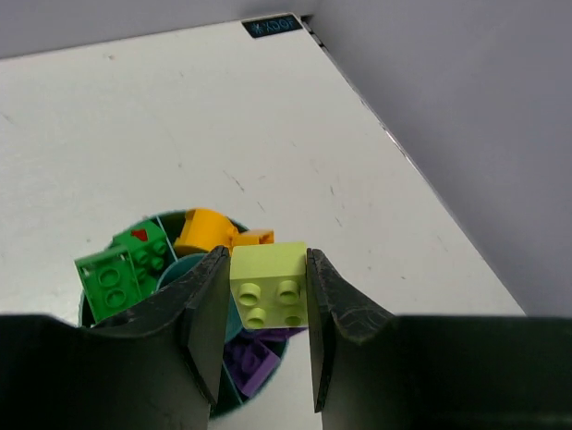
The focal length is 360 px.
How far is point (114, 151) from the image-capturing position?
374 mm

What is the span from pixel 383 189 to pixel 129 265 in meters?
0.378

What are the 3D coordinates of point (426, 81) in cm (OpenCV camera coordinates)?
(21.4, -20.3, 55.3)

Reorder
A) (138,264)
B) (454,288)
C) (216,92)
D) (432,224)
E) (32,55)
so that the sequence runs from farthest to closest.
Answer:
1. (432,224)
2. (454,288)
3. (216,92)
4. (32,55)
5. (138,264)

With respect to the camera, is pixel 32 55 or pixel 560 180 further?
pixel 560 180

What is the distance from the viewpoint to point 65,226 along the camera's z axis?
12.84 inches

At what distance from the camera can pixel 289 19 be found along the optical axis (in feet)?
1.932

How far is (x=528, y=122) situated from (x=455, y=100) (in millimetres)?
101

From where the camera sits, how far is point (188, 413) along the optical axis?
83 mm

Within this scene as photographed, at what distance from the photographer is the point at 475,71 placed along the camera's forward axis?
499 mm

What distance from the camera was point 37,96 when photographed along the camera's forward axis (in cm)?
36.3

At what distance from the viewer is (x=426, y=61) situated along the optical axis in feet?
1.769

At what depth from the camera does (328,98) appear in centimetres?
54.9

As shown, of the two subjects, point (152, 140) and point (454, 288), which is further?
point (454, 288)

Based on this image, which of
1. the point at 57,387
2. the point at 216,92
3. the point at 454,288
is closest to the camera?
the point at 57,387

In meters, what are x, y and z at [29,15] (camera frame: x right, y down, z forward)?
(-0.250, -0.194, 0.347)

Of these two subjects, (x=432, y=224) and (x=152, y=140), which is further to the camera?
(x=432, y=224)

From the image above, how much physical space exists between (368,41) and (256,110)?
253 mm

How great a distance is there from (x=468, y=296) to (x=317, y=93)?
14.25 inches

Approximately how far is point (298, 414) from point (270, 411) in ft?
0.098

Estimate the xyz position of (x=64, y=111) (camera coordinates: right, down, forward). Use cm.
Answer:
(-22.9, -10.7, 36.9)

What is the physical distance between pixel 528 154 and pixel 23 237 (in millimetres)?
599

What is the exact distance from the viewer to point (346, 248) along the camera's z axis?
0.448 metres
